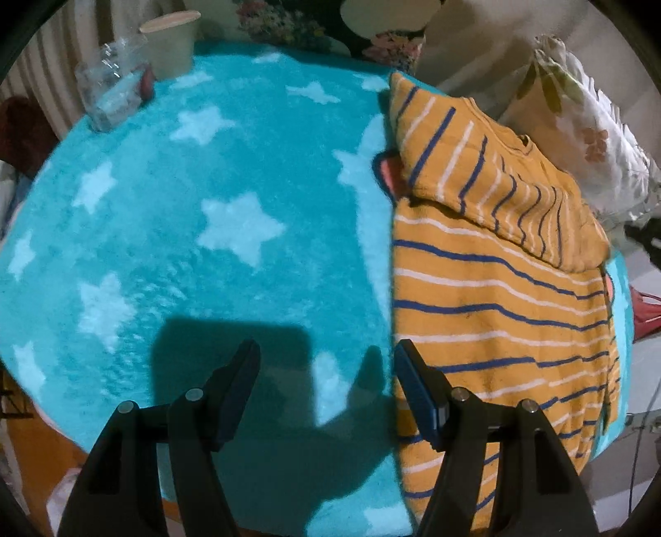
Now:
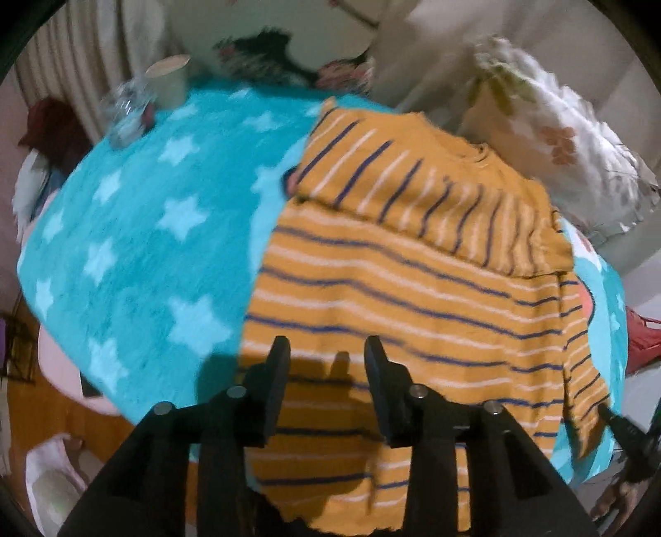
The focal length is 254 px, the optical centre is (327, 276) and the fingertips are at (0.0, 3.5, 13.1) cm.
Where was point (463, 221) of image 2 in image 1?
[541, 223]
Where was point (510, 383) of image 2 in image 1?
[586, 375]
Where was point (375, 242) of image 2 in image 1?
[499, 254]
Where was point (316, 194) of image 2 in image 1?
[443, 198]
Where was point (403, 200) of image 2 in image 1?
[505, 205]
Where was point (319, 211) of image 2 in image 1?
[441, 218]
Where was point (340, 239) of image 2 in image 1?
[469, 253]
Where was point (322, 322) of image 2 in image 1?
[483, 356]
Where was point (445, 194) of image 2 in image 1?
[538, 199]
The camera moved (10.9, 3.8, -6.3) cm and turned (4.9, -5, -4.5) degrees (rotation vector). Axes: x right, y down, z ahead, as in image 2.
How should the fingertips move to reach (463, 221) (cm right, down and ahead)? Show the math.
Same point in image 1: (541, 223)
Lens distortion: too large to triangulate
Depth by eye ≈ 24.0 cm
Right of the camera ≈ 14.6 cm
Down from the camera ≈ -5.9 cm
From the fingertips = (right, down, depth) − fingertips = (14.6, -5.9, 24.0) − (0.0, 3.5, 13.1) = (14.6, -9.4, 10.9) cm
Between the fingers? no
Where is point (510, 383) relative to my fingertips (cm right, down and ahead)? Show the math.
Same point in image 1: (586, 375)
Lens distortion: too large to triangulate
Depth by eye ≈ 17.0 cm
Right of the camera ≈ 16.6 cm
Down from the camera ≈ 9.8 cm
From the fingertips = (right, down, depth) − fingertips = (16.6, 9.8, 17.0) − (0.0, 3.5, 13.1) = (16.6, 6.3, 3.9) cm
Between the fingers? no
